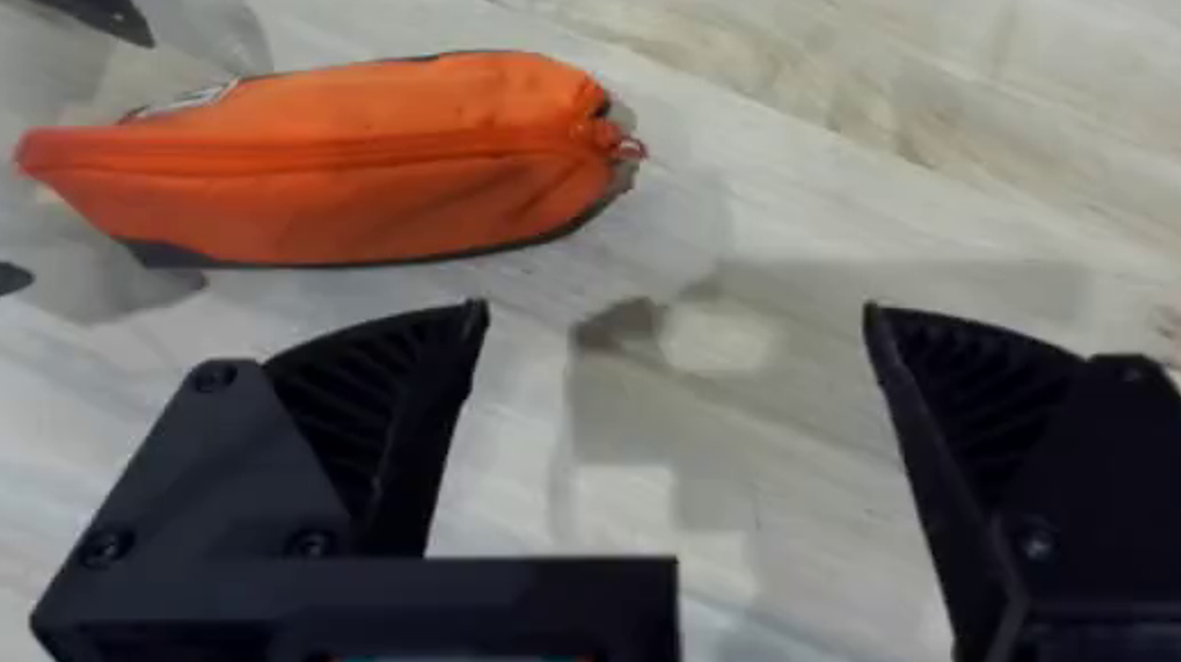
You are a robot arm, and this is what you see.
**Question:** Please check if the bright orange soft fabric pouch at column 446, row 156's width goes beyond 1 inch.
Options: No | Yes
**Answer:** Yes

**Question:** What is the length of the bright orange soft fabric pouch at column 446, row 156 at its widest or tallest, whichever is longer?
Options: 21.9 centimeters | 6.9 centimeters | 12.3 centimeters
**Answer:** 21.9 centimeters

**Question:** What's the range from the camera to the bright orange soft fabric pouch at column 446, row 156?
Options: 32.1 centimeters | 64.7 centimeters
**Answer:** 32.1 centimeters

